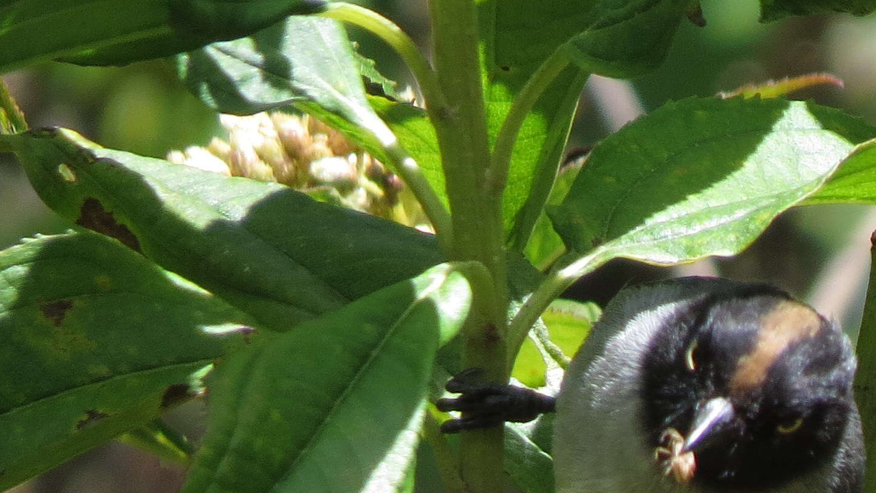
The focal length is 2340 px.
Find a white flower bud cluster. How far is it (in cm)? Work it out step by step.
Location: (305, 162)
Edge pixels: (173, 151), (418, 205)
Size in the image = sqrt((418 - 173)**2 + (205 - 151)**2) = 251 px
True size ~ 4.0 cm
Depth = focal length * true size / size in the image = 2340 * 4.0 / 251 = 37.3 cm
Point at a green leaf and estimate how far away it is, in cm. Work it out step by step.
Location: (225, 227)
Edge pixels: (10, 138), (432, 265)
Size in the image = sqrt((432 - 10)**2 + (265 - 138)**2) = 441 px
True size ~ 6.0 cm
Depth = focal length * true size / size in the image = 2340 * 6.0 / 441 = 31.8 cm
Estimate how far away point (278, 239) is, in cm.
31.9
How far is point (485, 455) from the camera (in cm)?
31.9
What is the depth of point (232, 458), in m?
0.268
